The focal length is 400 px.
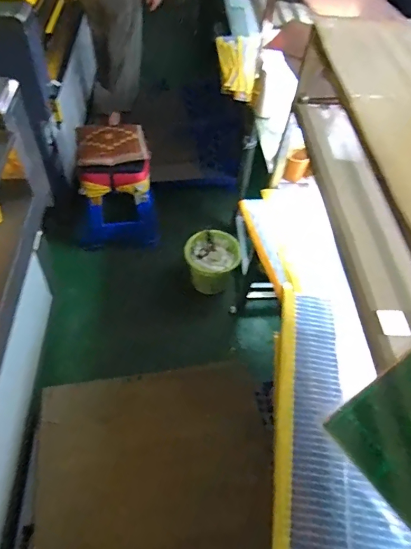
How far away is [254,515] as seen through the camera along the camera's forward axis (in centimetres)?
120.2

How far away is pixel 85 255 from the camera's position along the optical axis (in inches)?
77.87

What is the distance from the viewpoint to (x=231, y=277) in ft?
6.423

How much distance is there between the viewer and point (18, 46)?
4.972 ft

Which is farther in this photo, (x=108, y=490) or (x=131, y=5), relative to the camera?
(x=131, y=5)

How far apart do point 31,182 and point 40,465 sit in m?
0.974

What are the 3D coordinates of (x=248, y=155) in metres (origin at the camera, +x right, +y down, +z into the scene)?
(0.196, -0.547, 1.825)

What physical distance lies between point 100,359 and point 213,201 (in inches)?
40.43

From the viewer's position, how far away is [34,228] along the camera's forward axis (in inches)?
51.61

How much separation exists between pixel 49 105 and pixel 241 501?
5.728 ft

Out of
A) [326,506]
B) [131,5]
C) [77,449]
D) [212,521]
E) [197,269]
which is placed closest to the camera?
[326,506]

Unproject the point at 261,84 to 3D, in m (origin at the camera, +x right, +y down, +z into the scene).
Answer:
(0.225, -0.761, 1.587)

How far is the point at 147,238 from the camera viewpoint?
2.088 m

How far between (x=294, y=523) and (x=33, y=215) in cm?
112.1

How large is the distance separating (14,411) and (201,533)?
2.397ft

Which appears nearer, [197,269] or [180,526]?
[180,526]

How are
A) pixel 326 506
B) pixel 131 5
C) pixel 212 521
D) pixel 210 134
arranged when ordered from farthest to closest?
pixel 210 134, pixel 131 5, pixel 212 521, pixel 326 506

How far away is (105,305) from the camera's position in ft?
6.565

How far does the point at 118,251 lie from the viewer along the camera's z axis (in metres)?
2.038

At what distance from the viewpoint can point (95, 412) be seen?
148.8 cm

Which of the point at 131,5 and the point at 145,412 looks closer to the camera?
the point at 145,412

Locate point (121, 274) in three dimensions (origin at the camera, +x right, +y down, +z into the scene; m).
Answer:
(-0.441, 0.001, 2.074)

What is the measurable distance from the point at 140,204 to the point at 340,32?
1.190 metres
